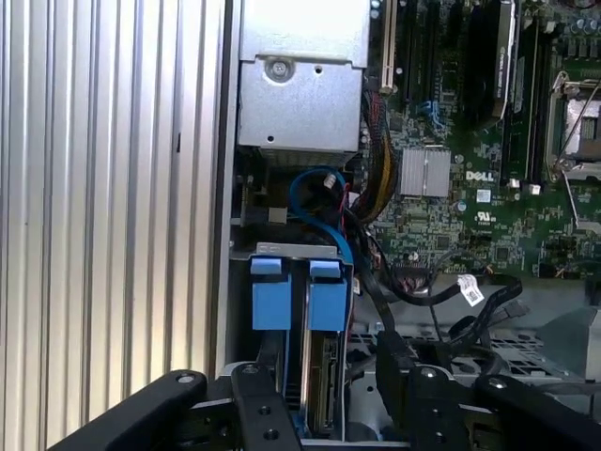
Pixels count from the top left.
Input: Can you tell if the surface at (582, 204) is closer to the camera than the surface at (256, 130)?
A: No
B: Yes
Output: A
Input: The surface at (207, 292) is it farther from camera than the surface at (230, 79)?
A: No
B: Yes
Output: B
Input: How far away from the viewer does the surface at (58, 327) sit?
A: 21.7 centimeters
B: 35.6 centimeters
C: 95.3 centimeters
D: 58.2 centimeters
Output: B
